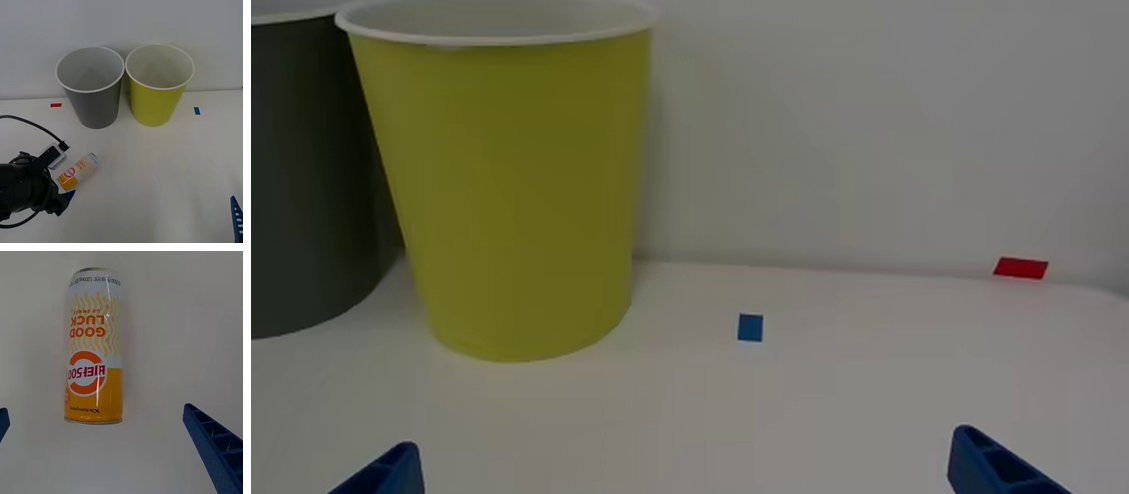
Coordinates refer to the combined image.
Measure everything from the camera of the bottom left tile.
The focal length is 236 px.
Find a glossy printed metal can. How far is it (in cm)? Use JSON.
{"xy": [95, 346], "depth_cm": 19.4}
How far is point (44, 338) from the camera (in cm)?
24.9
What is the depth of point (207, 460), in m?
0.11
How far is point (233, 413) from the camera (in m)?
0.21
